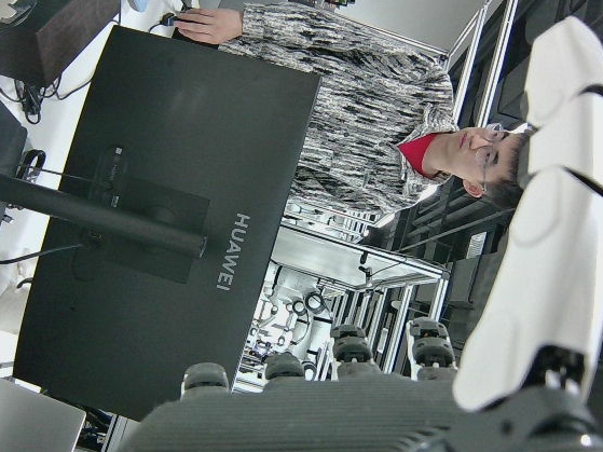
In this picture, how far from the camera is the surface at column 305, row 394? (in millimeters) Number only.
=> 148
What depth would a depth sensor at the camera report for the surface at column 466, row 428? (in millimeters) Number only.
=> 95
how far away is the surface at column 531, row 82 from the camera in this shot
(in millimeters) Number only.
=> 187
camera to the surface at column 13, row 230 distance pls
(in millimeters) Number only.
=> 807
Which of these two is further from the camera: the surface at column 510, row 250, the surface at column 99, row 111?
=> surface at column 99, row 111
